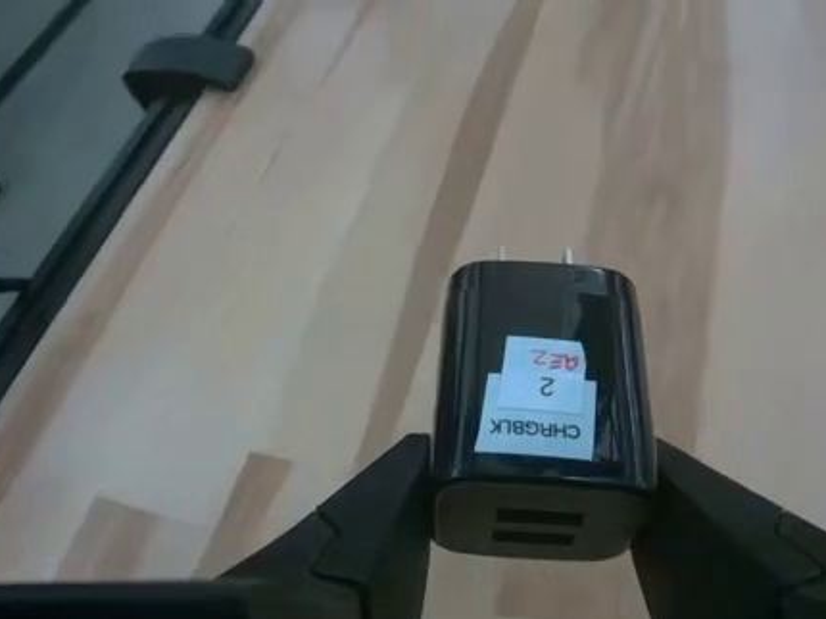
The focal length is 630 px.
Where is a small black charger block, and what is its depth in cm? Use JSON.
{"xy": [546, 470], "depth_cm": 7.9}
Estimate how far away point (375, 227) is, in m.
0.24
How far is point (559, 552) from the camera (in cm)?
9.7
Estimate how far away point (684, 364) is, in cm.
19.9
